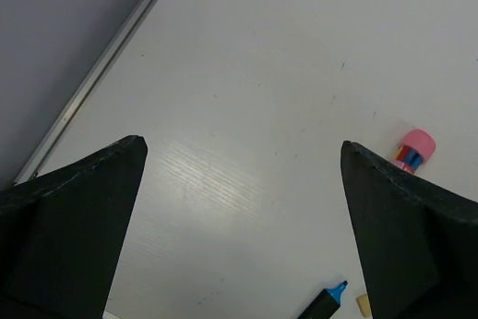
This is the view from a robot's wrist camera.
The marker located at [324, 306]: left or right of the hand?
Relative to the gripper, the marker located at [324, 306] is on the right.

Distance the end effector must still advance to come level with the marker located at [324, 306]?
The forward offset of the marker located at [324, 306] from the gripper's fingertips along the approach axis is 1.0 cm.

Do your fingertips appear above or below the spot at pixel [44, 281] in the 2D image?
In the 2D image, the fingertips are above the spot at pixel [44, 281].

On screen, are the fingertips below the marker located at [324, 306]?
No.

